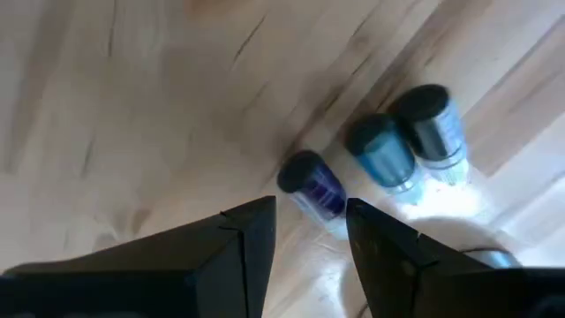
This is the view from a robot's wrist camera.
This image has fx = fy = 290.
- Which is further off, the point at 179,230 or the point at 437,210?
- The point at 437,210
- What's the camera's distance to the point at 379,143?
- 10.0 cm
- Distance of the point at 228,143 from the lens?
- 10.7 cm
